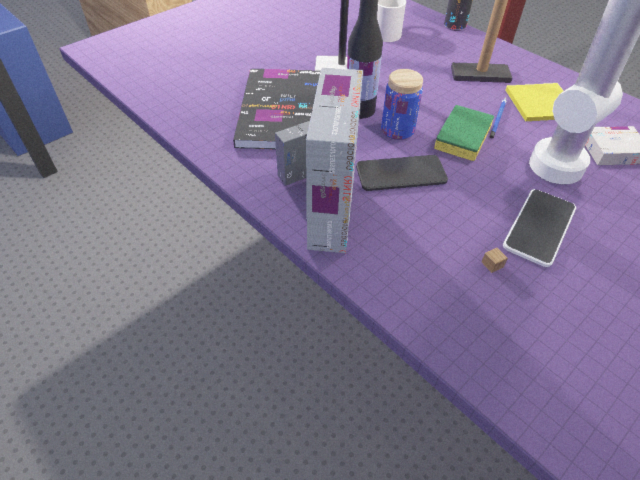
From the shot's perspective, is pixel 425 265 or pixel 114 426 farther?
pixel 114 426

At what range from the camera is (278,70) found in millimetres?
1012

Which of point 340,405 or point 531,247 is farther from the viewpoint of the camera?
point 340,405

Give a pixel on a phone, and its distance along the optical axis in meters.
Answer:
(401, 172), 0.829 meters

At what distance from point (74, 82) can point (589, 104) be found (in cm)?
226.4

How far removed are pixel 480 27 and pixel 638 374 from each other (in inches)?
99.58

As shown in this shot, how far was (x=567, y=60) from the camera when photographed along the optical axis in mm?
2494

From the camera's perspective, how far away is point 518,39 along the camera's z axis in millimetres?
2628

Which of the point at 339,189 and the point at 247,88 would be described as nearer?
the point at 339,189

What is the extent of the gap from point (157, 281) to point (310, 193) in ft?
3.530

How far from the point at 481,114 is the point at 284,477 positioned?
3.061 ft

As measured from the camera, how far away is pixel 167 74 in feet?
3.381

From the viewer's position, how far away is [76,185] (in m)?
1.856

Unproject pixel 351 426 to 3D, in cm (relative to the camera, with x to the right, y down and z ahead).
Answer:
(8.1, 48.0, 128.3)

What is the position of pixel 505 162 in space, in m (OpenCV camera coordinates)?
(0.321, -0.134, 0.862)

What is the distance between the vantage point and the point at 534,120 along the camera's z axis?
0.941 metres

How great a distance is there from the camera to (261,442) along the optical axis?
1.254 m

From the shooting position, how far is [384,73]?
3.427 feet
